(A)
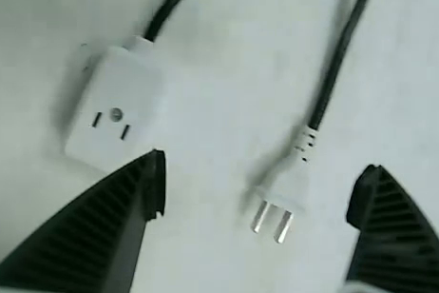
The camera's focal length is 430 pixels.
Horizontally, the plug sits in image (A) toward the left.
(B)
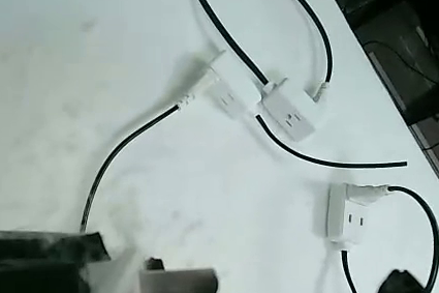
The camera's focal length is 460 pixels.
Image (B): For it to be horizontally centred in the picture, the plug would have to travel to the left.
